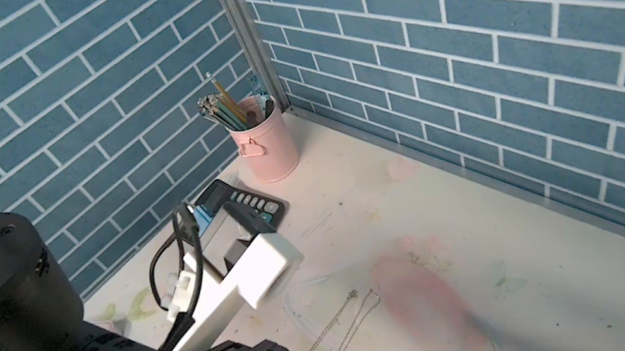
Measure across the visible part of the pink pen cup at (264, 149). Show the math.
Actual size ≈ 8.7 cm
Edge pixels: (245, 160), (291, 135)
Apparent size = √((291 - 245)² + (160 - 135)²) = 52 px
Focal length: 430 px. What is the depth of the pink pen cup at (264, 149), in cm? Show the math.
Depth = focal length · actual size / apparent size = 430 · 8.7 / 52 = 71.9 cm
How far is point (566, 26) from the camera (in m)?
0.41
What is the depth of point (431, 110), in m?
0.63
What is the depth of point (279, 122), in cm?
70.6
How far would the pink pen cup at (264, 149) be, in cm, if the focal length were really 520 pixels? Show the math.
Depth = focal length · actual size / apparent size = 520 · 8.7 / 52 = 87.0 cm
